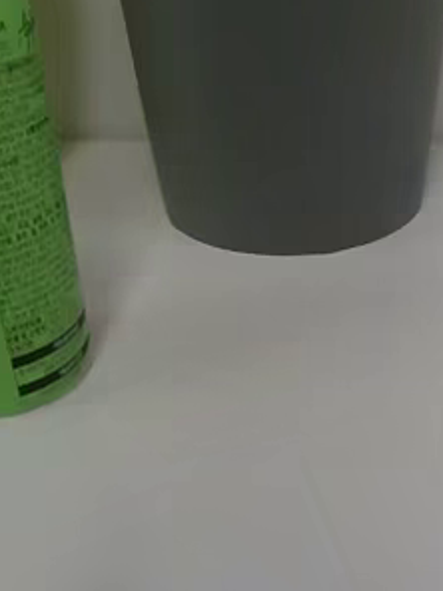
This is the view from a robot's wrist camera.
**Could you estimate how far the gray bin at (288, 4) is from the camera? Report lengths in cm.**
34.1 centimetres.

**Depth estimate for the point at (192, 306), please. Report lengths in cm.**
38.0 centimetres.

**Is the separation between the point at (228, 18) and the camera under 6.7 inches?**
No.

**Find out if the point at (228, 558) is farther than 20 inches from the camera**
No.

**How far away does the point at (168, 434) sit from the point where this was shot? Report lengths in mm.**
302 millimetres.

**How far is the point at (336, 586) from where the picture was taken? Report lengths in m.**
0.237 metres.

